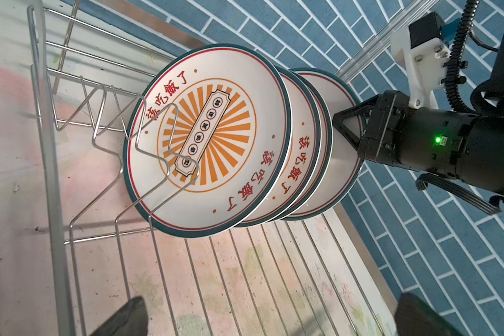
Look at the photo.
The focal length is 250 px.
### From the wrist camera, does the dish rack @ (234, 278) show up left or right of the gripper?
Left

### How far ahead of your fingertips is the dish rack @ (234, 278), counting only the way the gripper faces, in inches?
About 6 inches

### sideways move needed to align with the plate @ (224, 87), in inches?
2 inches to the left

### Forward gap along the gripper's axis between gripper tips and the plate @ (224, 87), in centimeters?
About 21 centimeters

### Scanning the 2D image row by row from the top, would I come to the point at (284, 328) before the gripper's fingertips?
No

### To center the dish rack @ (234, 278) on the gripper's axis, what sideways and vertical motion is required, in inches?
2 inches to the left / 7 inches down

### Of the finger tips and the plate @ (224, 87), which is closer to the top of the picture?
The plate @ (224, 87)

